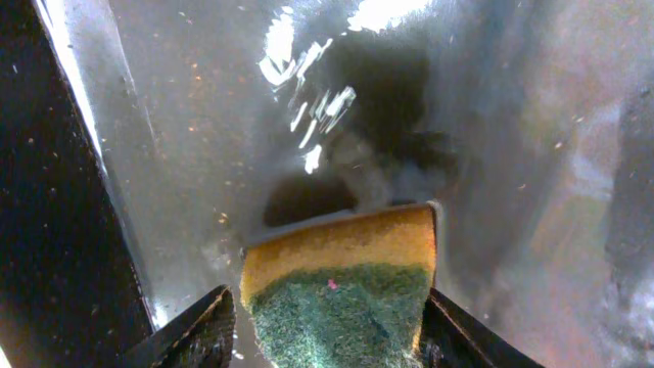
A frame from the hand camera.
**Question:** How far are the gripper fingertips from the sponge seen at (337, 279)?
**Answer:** 19 millimeters

